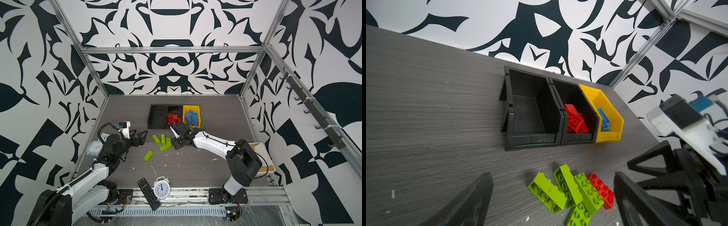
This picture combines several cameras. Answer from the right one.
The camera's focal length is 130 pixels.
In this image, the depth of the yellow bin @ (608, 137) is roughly 38.5 centimetres.
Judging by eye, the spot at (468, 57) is 39.9 centimetres from the camera.
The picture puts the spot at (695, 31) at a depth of 59.1 centimetres.
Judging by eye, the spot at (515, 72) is 32.2 centimetres from the camera.
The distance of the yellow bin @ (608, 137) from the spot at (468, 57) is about 49.4 centimetres.
